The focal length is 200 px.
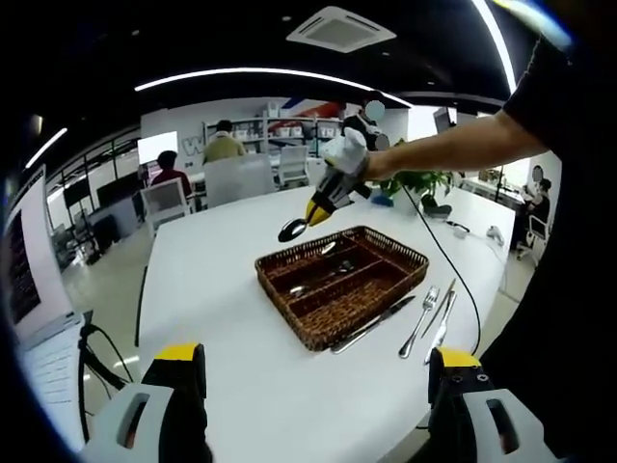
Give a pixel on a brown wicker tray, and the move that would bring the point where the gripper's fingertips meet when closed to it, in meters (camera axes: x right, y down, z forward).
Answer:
(289, 311), offset (-0.049, 0.048, 0.200)

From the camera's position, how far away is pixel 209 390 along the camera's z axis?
22.7cm

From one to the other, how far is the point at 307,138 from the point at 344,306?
157.97 inches

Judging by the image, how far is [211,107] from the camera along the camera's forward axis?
3.70m

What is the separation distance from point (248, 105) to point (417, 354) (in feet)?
19.55

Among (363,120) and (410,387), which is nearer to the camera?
(410,387)

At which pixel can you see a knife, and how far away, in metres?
[371, 325], 0.352 metres

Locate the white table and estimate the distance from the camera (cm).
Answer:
(222, 289), 43.7 cm

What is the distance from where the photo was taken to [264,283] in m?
0.41

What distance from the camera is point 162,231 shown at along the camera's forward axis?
2.494 feet

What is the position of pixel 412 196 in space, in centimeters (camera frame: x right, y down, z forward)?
(41.7, -25.3, 84.4)

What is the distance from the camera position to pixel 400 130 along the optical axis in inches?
206.63

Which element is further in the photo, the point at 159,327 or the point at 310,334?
the point at 159,327

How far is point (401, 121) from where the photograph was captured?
16.712 ft

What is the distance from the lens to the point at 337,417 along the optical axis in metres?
0.21

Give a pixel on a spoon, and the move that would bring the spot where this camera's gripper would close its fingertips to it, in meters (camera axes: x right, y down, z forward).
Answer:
(292, 230), offset (-0.053, -0.092, 0.269)

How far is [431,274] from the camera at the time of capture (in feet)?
1.58

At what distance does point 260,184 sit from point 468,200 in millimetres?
1508

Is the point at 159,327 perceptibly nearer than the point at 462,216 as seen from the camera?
Yes

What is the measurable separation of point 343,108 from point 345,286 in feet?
22.03

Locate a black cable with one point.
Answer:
(450, 262)

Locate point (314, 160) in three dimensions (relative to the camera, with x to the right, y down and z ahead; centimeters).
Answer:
(-10.2, -148.2, 308.8)
